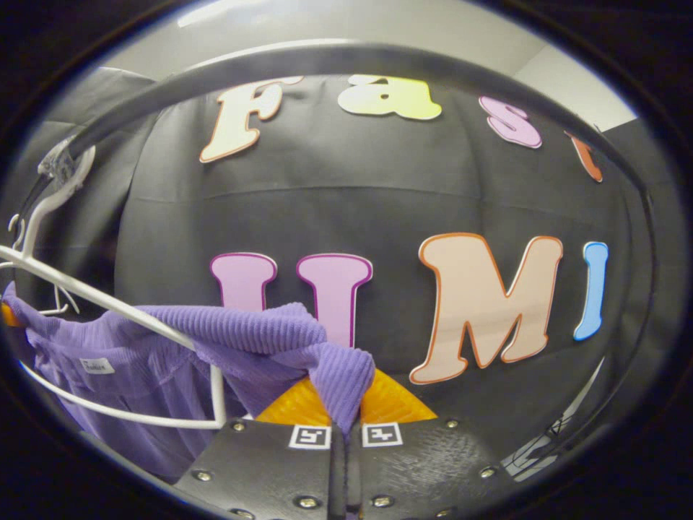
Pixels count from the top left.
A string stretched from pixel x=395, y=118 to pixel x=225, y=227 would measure 446 millimeters.
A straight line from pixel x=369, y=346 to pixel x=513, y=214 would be 396 millimeters long.
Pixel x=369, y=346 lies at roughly 364 millimeters from the camera.
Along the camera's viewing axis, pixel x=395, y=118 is 412 millimeters out.
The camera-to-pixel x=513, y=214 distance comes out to 360 millimeters.
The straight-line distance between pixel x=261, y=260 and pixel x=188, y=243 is 188 millimeters.
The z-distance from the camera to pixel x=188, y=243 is 405 millimeters.
